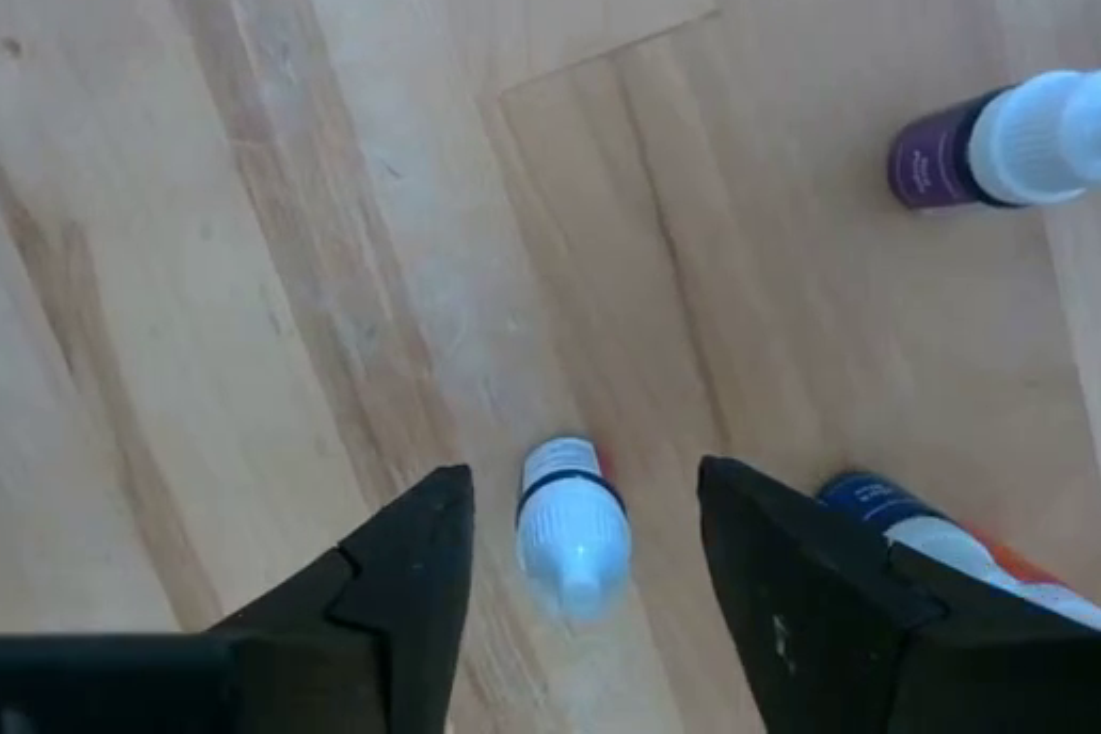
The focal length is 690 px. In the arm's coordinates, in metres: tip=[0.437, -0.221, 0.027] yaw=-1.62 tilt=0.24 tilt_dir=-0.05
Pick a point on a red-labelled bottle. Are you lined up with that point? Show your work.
Red-labelled bottle: pixel (570, 525)
Spot straight below the gripper: (581, 479)
Gap right in the image ≈ -0.003 m
Gap up in the image ≈ -0.002 m
Image right, in the arm's axes = (cos(yaw), sin(yaw)) = (cos(-1.62), sin(-1.62)) = (-0.049, -0.999)
Image up, in the arm's axes = (-sin(yaw), cos(yaw)) = (0.999, -0.049)
Move = gap right · image right + gap up · image up = -0.003 · (-0.049, -0.999) + (-0.002) · (0.999, -0.049) = (-0.002, 0.003) m
New position = tip + move = (0.437, -0.221) + (-0.002, 0.003) = (0.435, -0.218) m
Length of the move = √((-0.002)² + 0.003²) = 0.004 m
Lined up (within 0.02 m)? 0.004 < 0.02, so yes
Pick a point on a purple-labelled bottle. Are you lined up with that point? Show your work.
Purple-labelled bottle: pixel (1025, 146)
Spot straight below the gripper: (581, 479)
Gap right in the image ≈ 0.059 m
Gap up in the image ≈ 0.049 m
Image right, in the arm's axes = (cos(yaw), sin(yaw)) = (cos(-1.62), sin(-1.62)) = (-0.049, -0.999)
Image up, in the arm's axes = (-sin(yaw), cos(yaw)) = (0.999, -0.049)
Move = gap right · image right + gap up · image up = 0.059 · (-0.049, -0.999) + 0.049 · (0.999, -0.049) = (0.046, -0.061) m
New position = tip + move = (0.437, -0.221) + (0.046, -0.061) = (0.483, -0.282) m
Length of the move = √(0.046² + (-0.061)²) = 0.076 m
Lined up (within 0.02 m)? 0.076 ≥ 0.02, so no
